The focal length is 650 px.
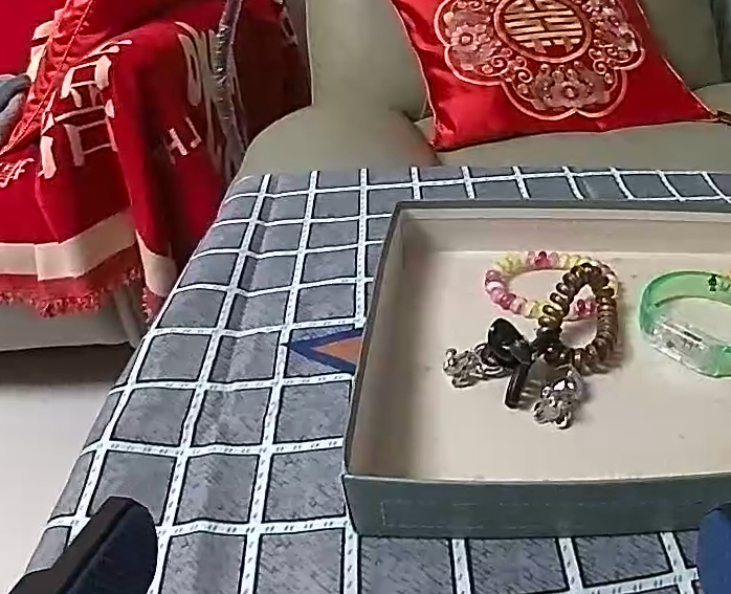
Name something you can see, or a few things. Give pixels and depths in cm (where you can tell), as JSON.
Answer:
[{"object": "green bangle", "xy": [705, 320]}, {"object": "red cushion", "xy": [537, 36], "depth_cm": 85.1}, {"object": "brown coil hair tie", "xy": [585, 316]}, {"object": "beaded bracelet", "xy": [523, 264]}, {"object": "shallow grey tray", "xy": [625, 510], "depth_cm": 20.3}]

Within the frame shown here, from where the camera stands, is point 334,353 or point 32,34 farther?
point 32,34

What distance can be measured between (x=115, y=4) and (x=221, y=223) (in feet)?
2.225

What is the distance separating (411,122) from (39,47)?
0.942 meters

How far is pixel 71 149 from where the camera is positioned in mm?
795

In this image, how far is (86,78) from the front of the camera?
30.37 inches

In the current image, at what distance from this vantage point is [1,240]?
35.36 inches

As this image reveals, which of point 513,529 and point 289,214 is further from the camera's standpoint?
point 289,214

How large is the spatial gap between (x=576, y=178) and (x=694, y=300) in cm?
17.6

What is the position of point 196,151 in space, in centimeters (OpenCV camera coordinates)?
(-22.8, -19.4, 83.2)

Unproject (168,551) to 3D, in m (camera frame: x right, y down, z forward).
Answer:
(-0.079, 0.099, 0.233)

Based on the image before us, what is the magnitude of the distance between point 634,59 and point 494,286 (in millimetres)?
692

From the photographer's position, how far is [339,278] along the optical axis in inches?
15.09

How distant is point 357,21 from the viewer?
1.022 meters

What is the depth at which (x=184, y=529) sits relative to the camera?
0.241 meters

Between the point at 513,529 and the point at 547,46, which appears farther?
the point at 547,46

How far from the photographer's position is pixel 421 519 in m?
0.217

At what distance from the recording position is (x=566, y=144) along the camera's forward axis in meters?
0.784
